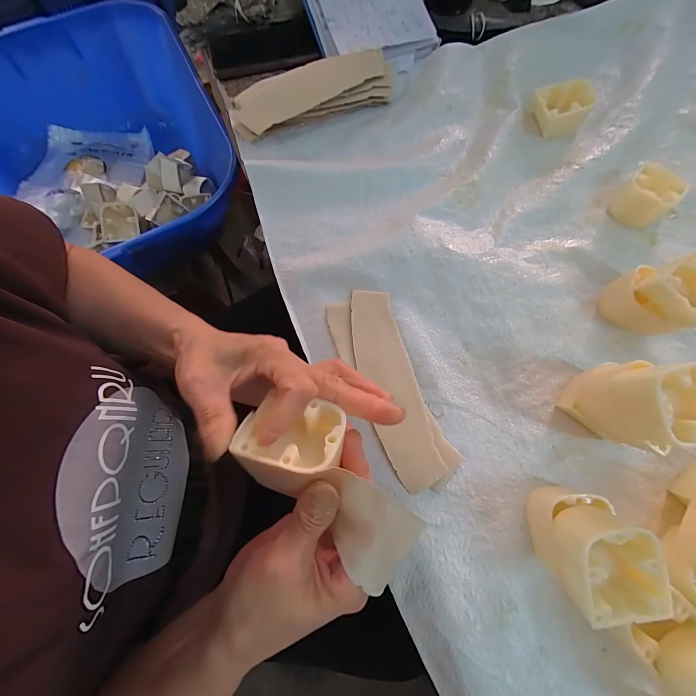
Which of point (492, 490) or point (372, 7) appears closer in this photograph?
point (492, 490)

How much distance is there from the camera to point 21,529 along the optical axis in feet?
0.554

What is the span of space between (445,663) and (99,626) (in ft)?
0.782

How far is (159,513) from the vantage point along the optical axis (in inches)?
9.92

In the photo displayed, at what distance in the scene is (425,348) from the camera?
30.8 cm

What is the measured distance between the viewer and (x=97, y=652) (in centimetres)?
19.9

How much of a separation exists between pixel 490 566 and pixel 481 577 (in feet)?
0.034

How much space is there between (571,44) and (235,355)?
0.605 metres

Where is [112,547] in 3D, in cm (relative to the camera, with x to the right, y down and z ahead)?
(-15.3, 12.9, 21.2)

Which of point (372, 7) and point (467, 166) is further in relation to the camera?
point (372, 7)

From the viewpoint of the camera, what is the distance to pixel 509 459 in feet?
0.912

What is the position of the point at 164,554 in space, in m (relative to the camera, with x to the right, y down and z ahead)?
(-0.139, 0.156, 0.246)

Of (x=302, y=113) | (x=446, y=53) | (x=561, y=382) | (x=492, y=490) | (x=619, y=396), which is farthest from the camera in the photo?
(x=446, y=53)

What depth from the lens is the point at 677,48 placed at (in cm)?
43.6

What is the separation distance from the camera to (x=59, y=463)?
0.189m

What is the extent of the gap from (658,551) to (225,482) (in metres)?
0.333

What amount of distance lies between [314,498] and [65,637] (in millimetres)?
152

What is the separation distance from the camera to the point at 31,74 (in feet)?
2.203

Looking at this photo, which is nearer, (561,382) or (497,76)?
(561,382)

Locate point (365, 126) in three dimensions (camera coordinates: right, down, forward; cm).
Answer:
(2.2, -27.4, 40.5)

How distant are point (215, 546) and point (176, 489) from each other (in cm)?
8.8

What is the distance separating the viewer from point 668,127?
39.6cm

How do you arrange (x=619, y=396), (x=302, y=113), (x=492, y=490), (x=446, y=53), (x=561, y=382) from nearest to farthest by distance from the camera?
(x=619, y=396) → (x=492, y=490) → (x=561, y=382) → (x=302, y=113) → (x=446, y=53)
